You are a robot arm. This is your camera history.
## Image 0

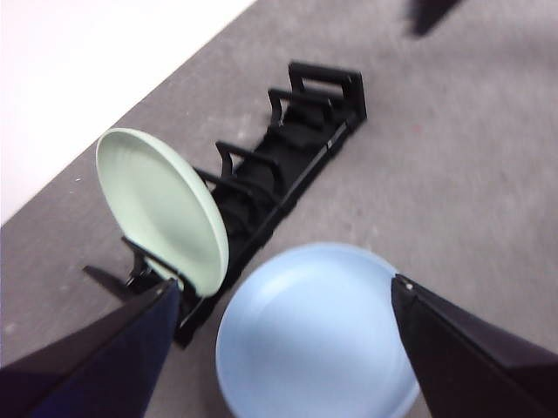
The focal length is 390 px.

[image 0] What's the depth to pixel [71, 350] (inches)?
3.3in

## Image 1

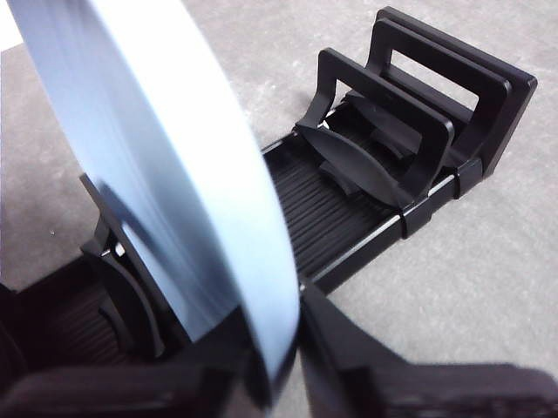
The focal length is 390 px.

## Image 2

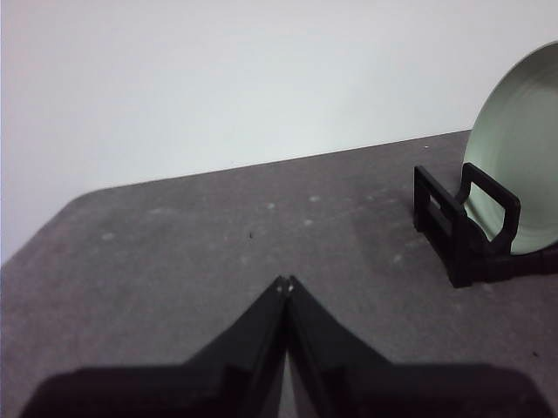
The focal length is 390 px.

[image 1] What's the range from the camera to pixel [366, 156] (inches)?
10.5in

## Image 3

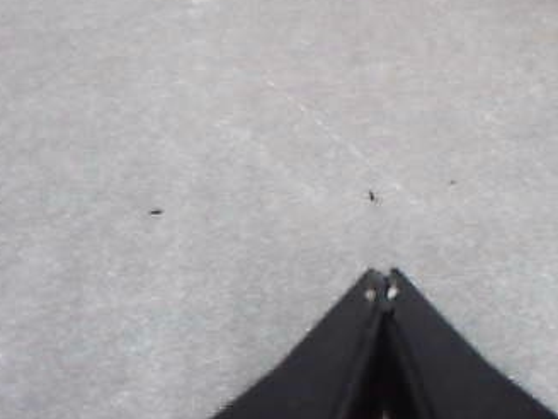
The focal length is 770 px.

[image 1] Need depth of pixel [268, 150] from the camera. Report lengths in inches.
11.3in

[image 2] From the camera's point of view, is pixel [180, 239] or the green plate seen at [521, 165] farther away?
pixel [180, 239]

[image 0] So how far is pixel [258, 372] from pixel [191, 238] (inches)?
6.2in

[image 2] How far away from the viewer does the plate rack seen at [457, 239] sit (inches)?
13.7in

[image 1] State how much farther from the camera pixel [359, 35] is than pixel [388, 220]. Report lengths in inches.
6.3in

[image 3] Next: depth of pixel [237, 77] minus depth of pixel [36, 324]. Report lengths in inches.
2.8in

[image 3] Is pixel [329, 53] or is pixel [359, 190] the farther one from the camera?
pixel [329, 53]

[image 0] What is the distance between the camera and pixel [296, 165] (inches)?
21.0in

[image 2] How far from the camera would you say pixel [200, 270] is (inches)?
17.7in

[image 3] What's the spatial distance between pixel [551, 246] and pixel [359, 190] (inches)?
2.6in

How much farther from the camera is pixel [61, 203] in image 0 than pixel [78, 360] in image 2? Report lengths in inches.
11.2in

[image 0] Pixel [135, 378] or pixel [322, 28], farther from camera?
pixel [322, 28]

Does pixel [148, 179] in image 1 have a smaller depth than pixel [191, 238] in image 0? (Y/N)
Y

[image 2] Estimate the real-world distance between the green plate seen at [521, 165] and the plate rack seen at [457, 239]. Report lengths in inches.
4.9in

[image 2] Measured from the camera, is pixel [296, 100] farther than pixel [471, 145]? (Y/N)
Y

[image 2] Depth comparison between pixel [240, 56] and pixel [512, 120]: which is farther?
pixel [240, 56]

